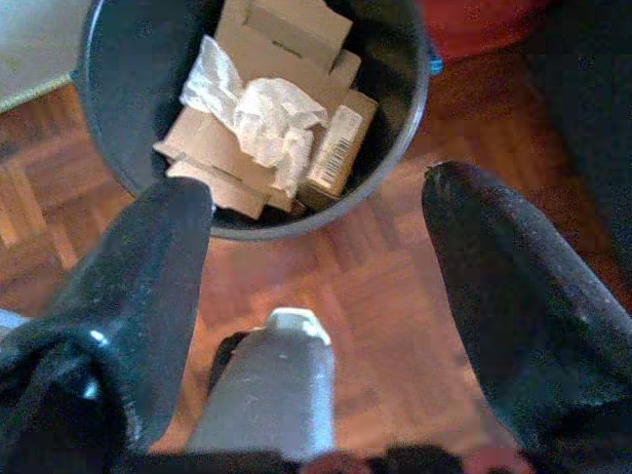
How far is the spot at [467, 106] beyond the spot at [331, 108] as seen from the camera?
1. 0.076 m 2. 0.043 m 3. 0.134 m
3

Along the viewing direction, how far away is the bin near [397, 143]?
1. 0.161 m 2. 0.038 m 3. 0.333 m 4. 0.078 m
3

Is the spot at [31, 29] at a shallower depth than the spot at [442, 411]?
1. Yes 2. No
1

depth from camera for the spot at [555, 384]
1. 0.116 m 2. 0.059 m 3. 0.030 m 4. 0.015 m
2

